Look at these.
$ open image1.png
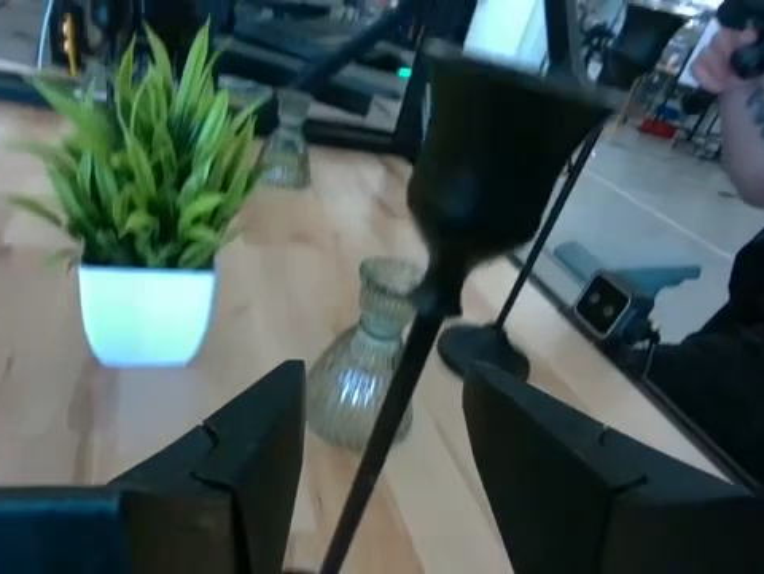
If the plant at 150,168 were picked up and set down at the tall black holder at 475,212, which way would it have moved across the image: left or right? right
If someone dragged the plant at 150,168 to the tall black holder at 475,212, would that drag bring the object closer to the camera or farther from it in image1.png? closer
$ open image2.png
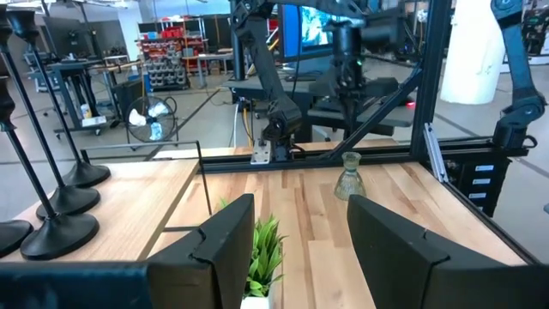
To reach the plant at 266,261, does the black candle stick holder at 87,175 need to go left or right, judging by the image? right
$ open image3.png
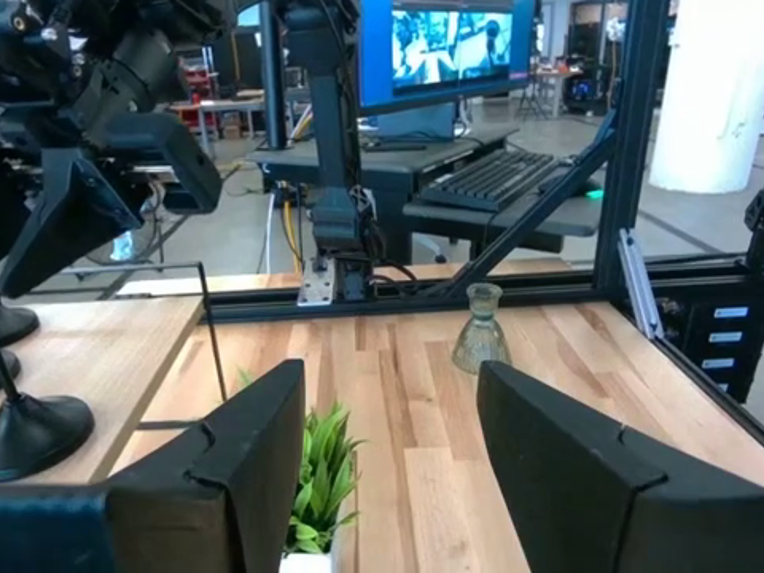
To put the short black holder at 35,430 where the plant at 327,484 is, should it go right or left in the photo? right
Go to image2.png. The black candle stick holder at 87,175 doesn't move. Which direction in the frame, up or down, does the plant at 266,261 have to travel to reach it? up
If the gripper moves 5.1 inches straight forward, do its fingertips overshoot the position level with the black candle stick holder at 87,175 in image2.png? no
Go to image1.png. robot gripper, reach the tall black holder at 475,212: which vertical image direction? up
